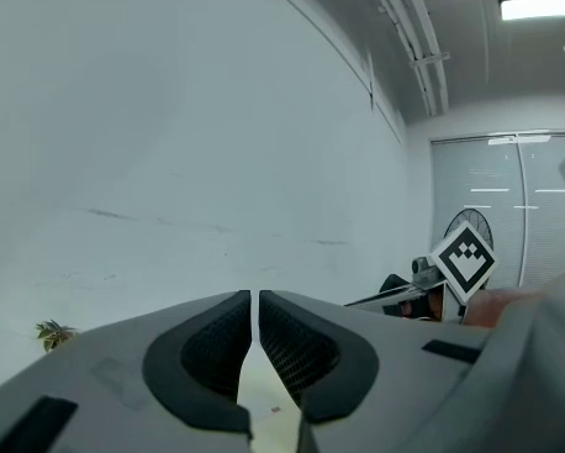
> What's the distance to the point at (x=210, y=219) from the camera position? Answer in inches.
The point at (x=210, y=219) sits about 17.0 in away.
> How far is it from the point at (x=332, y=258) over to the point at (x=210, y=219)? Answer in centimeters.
It's about 61.1 cm.
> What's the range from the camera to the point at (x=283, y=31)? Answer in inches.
About 20.3 in.
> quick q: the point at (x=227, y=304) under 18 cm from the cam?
Yep.
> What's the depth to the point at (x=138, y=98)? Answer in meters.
It's about 0.263 m away.
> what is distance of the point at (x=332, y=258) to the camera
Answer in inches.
33.9 in, roughly.
